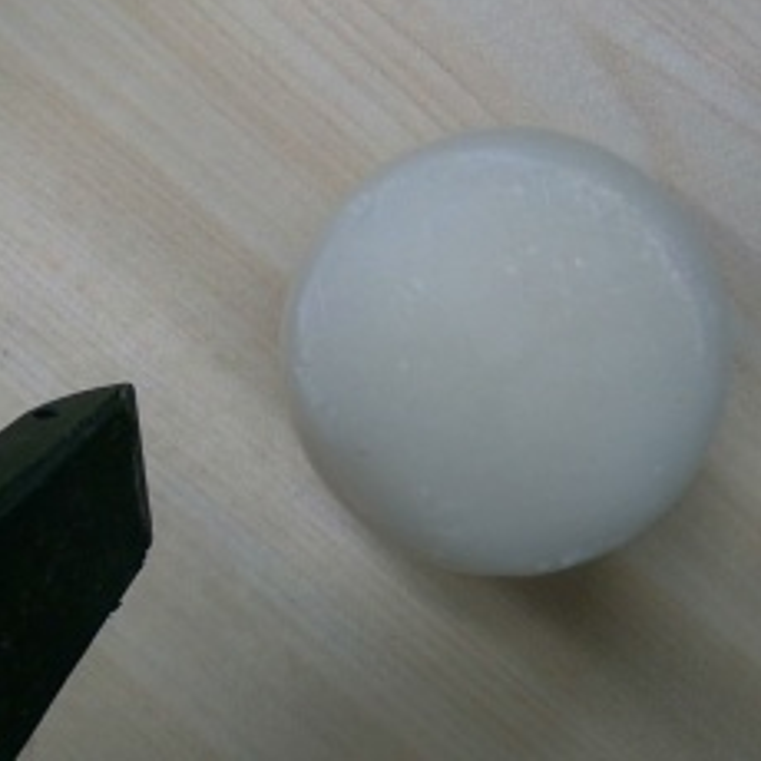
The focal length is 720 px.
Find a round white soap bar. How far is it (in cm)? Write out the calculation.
Position in the image: (511, 349)
Endpoints: (398, 540), (624, 162)
Apparent size = sqrt((624 - 398)**2 + (540 - 162)**2) = 440 px
True size ~ 6.0 cm
Depth = focal length * true size / apparent size = 720 * 6.0 / 440 = 9.8 cm
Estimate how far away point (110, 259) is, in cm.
13.8
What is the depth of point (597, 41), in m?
0.13
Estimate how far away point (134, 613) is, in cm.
14.0
